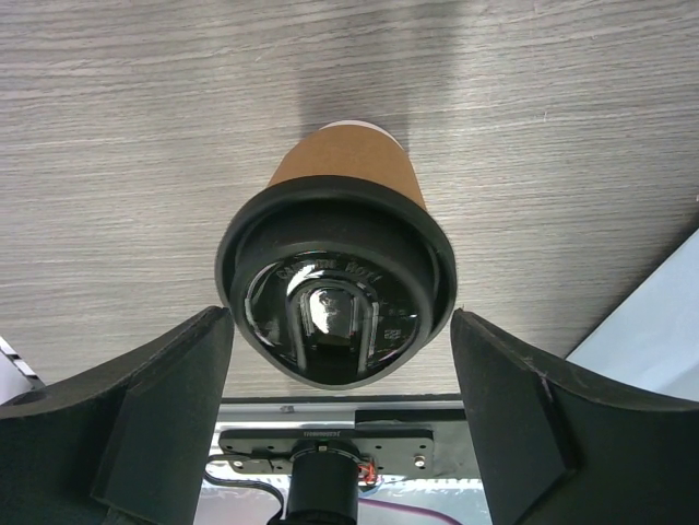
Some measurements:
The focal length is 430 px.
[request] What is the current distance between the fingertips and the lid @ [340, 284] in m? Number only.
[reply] 0.024
